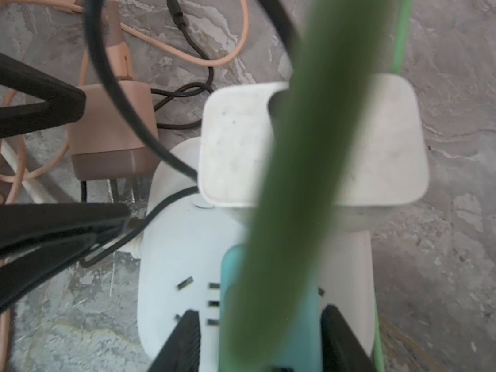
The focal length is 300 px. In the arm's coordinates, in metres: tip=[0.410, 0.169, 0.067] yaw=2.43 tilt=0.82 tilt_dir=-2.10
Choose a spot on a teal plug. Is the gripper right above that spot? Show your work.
Teal plug: at (308, 355)
Spot straight below the gripper: (249, 325)
Offset right in the image ≈ 0.018 m
Offset up in the image ≈ -0.003 m
Image right, in the arm's axes = (cos(yaw), sin(yaw)) = (cos(2.43), sin(2.43)) = (-0.757, 0.653)
Image up, in the arm's axes = (-sin(yaw), cos(yaw)) = (-0.653, -0.757)
Move = offset right × image right + offset up × image up = 0.018 × (-0.757, 0.653) + (-0.003) × (-0.653, -0.757) = (-0.012, 0.014) m
New position = tip + move = (0.410, 0.169) + (-0.012, 0.014) = (0.398, 0.183) m
Distance to move = √((-0.012)² + 0.014²) = 0.018 m
Lined up (within 0.02 m)? 0.018 < 0.02, so yes
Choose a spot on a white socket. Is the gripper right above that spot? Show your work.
White socket: at (179, 255)
Spot straight below the gripper: (249, 325)
Offset right in the image ≈ -0.035 m
Offset up in the image ≈ 0.021 m
Image right, in the arm's axes = (cos(yaw), sin(yaw)) = (cos(2.43), sin(2.43)) = (-0.757, 0.653)
Image up, in the arm's axes = (-sin(yaw), cos(yaw)) = (-0.653, -0.757)
Move = offset right × image right + offset up × image up = -0.035 × (-0.757, 0.653) + 0.021 × (-0.653, -0.757) = (0.013, -0.039) m
New position = tip + move = (0.410, 0.169) + (0.013, -0.039) = (0.423, 0.130) m
Distance to move = √(0.013² + (-0.039)²) = 0.041 m
Lined up (within 0.02 m)? 0.041 ≥ 0.02, so no
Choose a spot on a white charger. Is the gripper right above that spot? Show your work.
White charger: at (244, 153)
Spot straight below the gripper: (249, 325)
Offset right in the image ≈ 0.005 m
Offset up in the image ≈ 0.042 m
Image right, in the arm's axes = (cos(yaw), sin(yaw)) = (cos(2.43), sin(2.43)) = (-0.757, 0.653)
Image up, in the arm's axes = (-sin(yaw), cos(yaw)) = (-0.653, -0.757)
Move = offset right × image right + offset up × image up = 0.005 × (-0.757, 0.653) + 0.042 × (-0.653, -0.757) = (-0.031, -0.029) m
New position = tip + move = (0.410, 0.169) + (-0.031, -0.029) = (0.379, 0.140) m
Distance to move = √((-0.031)² + (-0.029)²) = 0.042 m
Lined up (within 0.02 m)? 0.042 ≥ 0.02, so no
